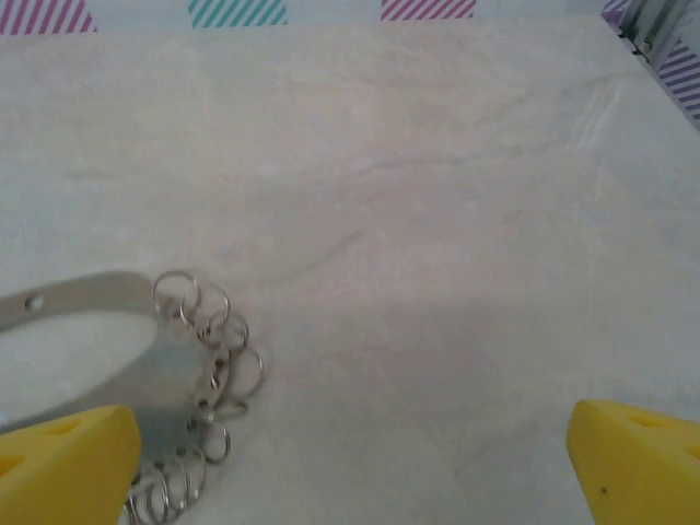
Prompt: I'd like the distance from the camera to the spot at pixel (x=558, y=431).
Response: about 18.0 cm

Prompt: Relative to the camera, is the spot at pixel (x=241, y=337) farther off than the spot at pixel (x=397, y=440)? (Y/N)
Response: Y

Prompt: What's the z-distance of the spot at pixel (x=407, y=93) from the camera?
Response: about 32.1 cm

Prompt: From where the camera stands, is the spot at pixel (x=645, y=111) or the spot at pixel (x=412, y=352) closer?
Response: the spot at pixel (x=412, y=352)

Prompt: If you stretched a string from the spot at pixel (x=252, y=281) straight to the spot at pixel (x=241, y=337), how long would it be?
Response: about 3.2 cm

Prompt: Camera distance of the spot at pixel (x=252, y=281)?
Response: about 22.5 cm

